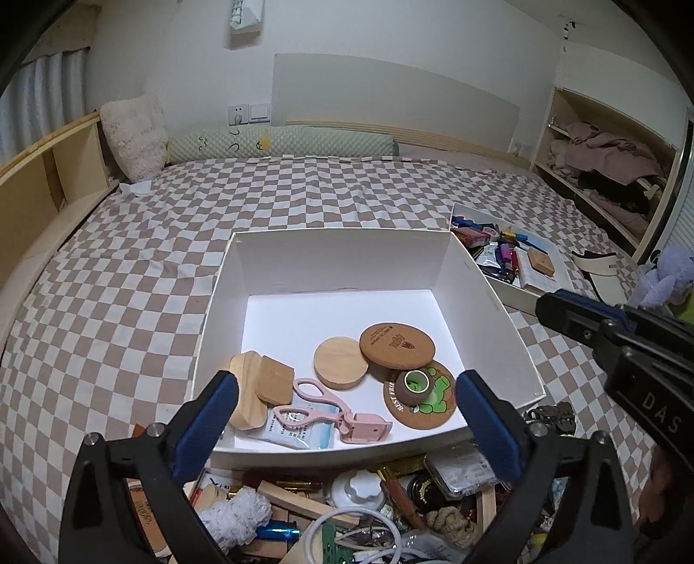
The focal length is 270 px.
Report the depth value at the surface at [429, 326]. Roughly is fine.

38 cm

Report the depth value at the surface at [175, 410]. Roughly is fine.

26 cm

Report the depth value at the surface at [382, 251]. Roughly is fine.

37 cm

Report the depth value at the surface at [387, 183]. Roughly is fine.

74 cm

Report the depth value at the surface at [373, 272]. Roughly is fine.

39 cm

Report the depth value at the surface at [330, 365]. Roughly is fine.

31 cm

